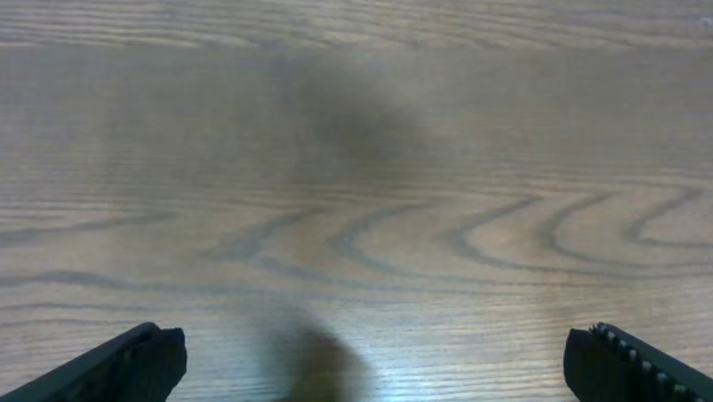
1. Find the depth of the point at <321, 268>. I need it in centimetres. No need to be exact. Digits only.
40
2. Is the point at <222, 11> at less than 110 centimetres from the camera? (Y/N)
Y
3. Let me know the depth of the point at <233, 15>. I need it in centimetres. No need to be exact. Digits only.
46
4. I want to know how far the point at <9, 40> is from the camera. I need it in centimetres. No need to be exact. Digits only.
44
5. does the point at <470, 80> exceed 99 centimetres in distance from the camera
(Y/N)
N
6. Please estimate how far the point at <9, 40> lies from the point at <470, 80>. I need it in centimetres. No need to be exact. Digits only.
47
